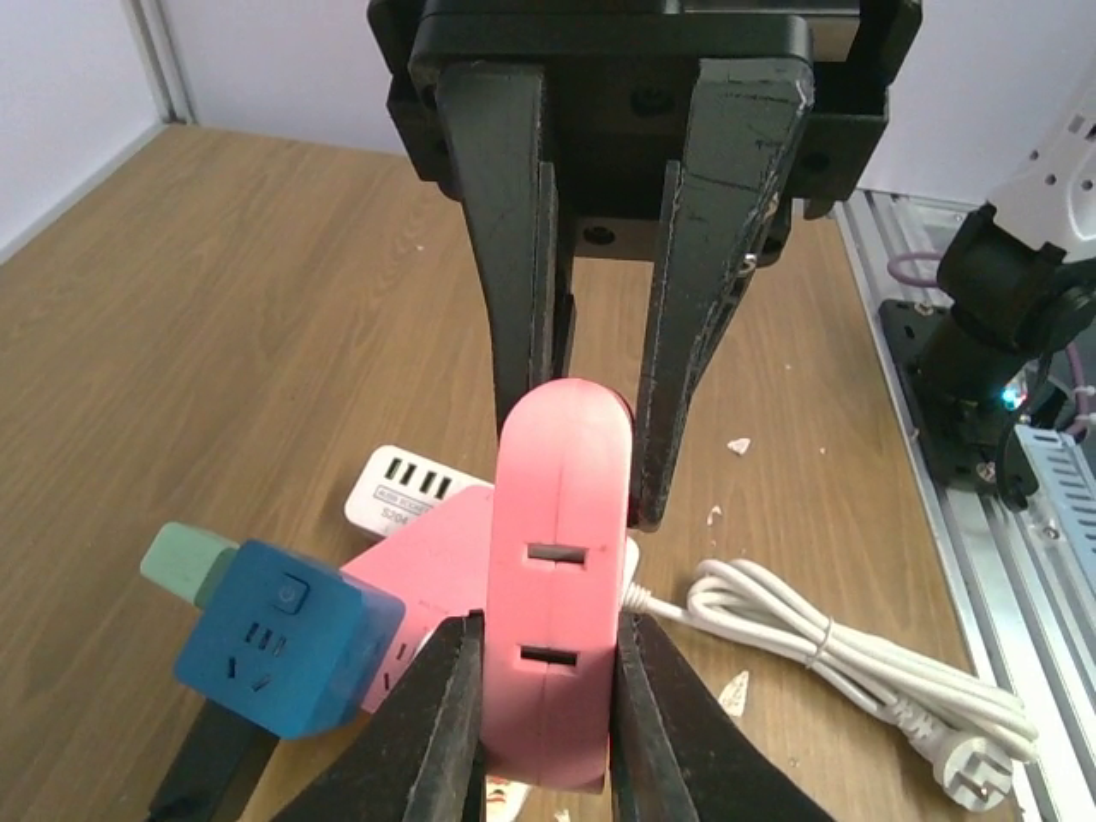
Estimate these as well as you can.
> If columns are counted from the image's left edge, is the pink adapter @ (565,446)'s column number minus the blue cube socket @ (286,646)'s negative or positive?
Positive.
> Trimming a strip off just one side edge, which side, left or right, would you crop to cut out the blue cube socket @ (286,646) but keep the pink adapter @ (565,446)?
Left.
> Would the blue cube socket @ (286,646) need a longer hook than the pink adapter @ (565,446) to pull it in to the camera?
Yes.
